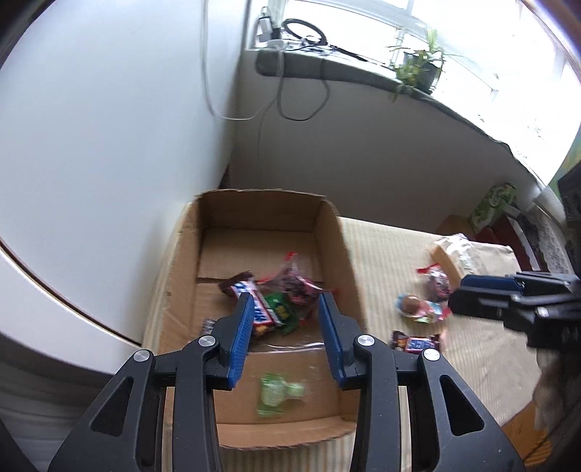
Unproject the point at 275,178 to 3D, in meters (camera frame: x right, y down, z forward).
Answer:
(-0.032, -0.219, 0.765)

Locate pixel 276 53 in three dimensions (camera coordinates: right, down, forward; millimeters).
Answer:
(-18, -476, 418)

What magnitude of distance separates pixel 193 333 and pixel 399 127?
70.6cm

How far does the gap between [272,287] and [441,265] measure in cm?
26.9

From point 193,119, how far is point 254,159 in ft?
1.40

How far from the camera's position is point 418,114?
48.7 cm

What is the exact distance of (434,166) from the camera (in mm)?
624

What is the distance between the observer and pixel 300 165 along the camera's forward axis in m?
0.71

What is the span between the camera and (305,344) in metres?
0.23

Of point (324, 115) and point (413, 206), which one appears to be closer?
point (324, 115)

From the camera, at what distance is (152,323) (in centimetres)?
22.1

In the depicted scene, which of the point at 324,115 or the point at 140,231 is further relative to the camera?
the point at 324,115

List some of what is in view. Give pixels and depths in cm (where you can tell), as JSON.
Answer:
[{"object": "white appliance", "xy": [91, 145]}, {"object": "black packet", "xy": [208, 326]}, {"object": "plant", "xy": [418, 69]}, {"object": "open cardboard box", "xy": [330, 232], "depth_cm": 27.2}, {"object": "green packet", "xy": [280, 312], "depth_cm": 23.0}, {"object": "small chocolate bar", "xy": [416, 341], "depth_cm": 22.4}]

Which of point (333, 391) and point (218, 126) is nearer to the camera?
point (333, 391)

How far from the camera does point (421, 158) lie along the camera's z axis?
611 millimetres

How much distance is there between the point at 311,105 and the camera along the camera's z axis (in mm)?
532

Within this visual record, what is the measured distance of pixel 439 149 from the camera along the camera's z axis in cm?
56.3

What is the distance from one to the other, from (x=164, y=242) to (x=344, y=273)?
231 millimetres
